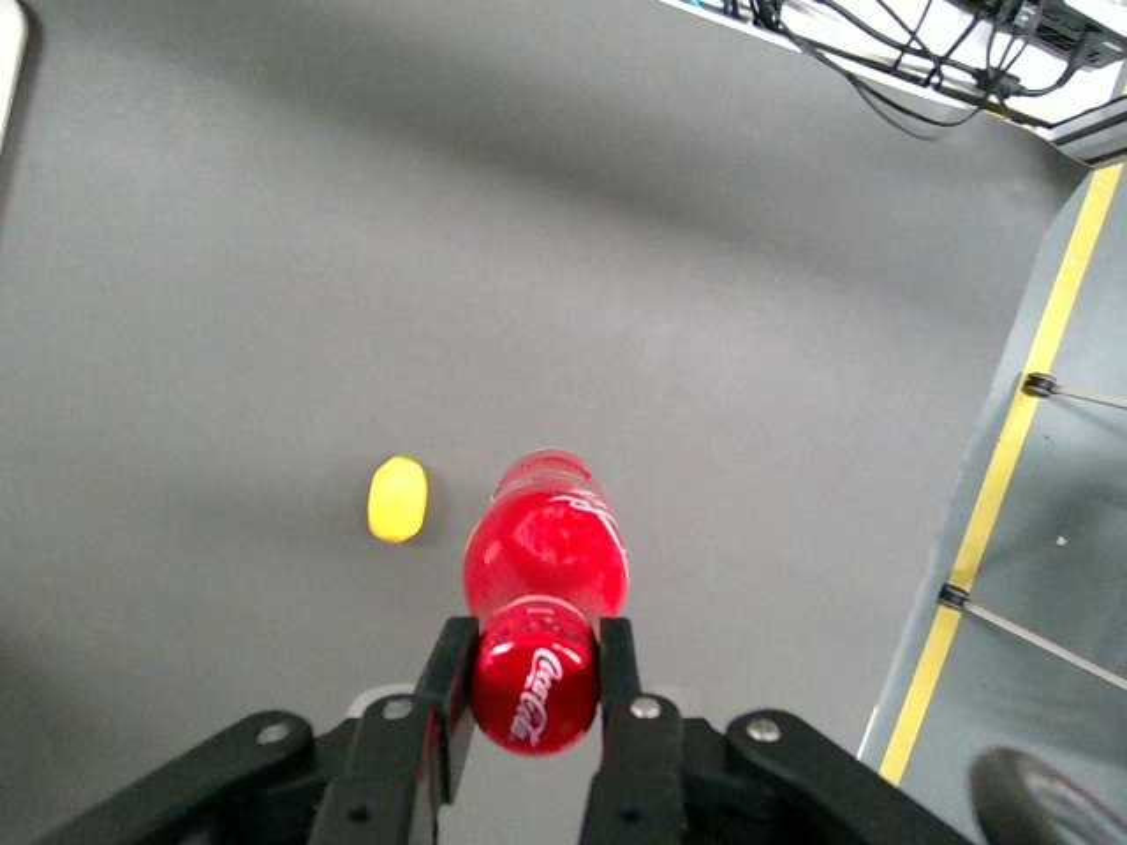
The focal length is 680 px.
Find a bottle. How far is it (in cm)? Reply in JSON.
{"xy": [546, 573], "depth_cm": 17.6}
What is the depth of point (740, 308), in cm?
66.8
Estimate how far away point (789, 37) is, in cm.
65.0
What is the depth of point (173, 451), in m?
0.643
